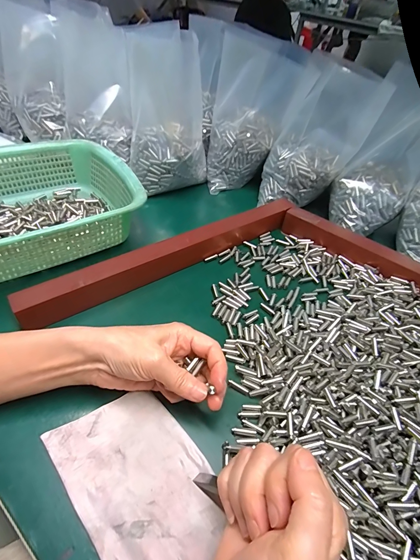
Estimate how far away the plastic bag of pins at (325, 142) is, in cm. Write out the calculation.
Opposite edges: (353, 65), (257, 205)
True size: about 26.8 cm
Apparent size = sqrt((353 - 257)^2 + (205 - 65)^2) = 170 px
Focal length: about 300 px
Depth = focal length * true size / apparent size = 300 * 26.8 / 170 = 47.3 cm
